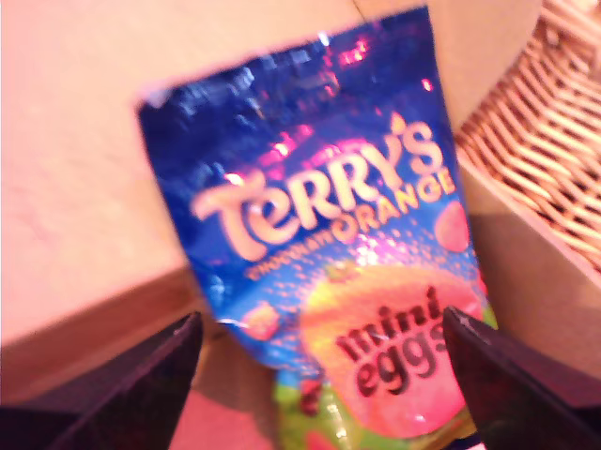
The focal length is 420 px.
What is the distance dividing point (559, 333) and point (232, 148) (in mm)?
145

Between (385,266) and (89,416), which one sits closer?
(89,416)

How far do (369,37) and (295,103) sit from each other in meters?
0.032

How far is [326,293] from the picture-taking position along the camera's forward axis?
137mm

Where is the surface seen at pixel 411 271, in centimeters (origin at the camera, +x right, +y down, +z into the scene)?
(3.6, 1.4, 14.5)

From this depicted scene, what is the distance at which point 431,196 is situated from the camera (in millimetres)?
147

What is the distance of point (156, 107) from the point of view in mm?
114

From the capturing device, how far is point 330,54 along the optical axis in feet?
0.426

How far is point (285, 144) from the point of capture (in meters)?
0.131

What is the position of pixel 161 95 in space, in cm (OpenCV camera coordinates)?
(-3.9, -3.6, 11.4)

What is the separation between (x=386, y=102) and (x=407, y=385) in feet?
0.313

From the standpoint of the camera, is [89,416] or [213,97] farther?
[213,97]

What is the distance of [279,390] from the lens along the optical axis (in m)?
0.141

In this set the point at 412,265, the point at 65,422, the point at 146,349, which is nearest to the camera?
the point at 65,422

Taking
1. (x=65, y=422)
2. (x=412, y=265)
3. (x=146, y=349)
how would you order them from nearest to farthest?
(x=65, y=422), (x=146, y=349), (x=412, y=265)

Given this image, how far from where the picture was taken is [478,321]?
11.9 centimetres

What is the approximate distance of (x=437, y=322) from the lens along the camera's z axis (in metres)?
0.148

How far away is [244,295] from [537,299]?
4.64 inches

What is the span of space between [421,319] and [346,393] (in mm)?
36

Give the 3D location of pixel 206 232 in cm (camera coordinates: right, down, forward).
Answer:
(-3.0, 0.1, 12.4)

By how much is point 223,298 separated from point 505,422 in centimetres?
8.0

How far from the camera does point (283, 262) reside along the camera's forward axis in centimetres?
13.3

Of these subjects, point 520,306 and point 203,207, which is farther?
point 520,306
